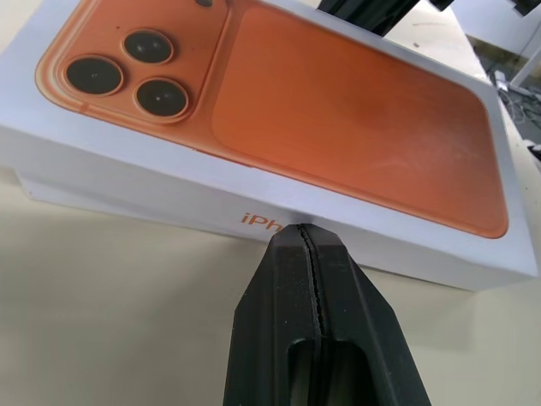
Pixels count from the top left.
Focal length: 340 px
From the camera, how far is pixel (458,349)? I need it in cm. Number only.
12.4
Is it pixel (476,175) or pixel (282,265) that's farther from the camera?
pixel (476,175)
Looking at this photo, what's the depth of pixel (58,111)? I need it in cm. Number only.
8.5
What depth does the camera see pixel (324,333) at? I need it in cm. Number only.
5.8
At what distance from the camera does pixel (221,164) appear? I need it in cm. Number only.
9.1
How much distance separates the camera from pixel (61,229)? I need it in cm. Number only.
11.3
